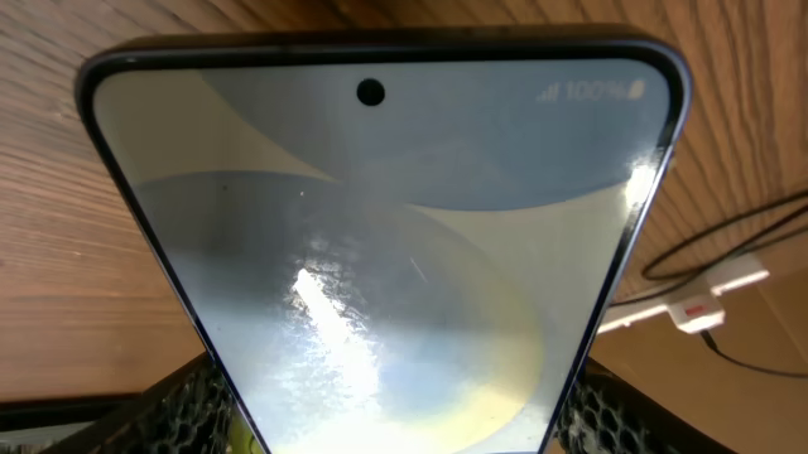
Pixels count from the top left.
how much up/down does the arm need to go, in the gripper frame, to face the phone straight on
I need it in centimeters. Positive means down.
-5

